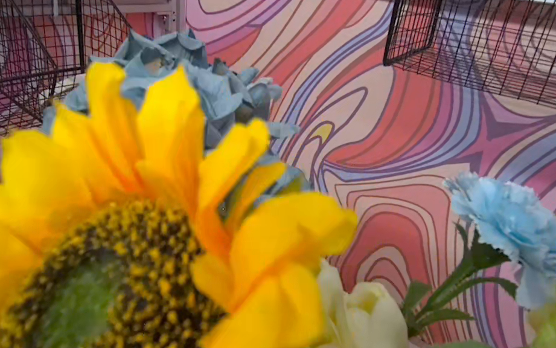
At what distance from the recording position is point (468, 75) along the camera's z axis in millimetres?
508

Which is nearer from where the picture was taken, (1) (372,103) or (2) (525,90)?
(2) (525,90)

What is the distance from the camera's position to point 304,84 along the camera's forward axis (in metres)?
0.623

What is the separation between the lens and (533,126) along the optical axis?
0.487 metres

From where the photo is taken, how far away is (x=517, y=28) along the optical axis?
465 millimetres

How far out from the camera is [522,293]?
0.173 m

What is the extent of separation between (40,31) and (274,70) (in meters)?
0.328

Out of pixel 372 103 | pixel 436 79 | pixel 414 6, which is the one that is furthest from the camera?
pixel 372 103

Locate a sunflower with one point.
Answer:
(89, 312)

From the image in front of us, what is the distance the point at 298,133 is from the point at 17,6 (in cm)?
41.0

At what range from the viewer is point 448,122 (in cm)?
53.5

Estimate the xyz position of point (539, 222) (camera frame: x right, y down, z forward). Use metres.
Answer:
(0.114, 0.020, 0.182)

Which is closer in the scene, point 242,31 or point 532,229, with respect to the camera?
point 532,229

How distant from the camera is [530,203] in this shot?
18.9 centimetres

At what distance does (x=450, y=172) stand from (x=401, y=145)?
0.234ft

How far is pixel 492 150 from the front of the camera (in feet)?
1.696

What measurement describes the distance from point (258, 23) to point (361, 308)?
1.761 ft

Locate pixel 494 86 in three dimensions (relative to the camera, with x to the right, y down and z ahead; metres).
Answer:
(0.258, -0.098, 0.495)
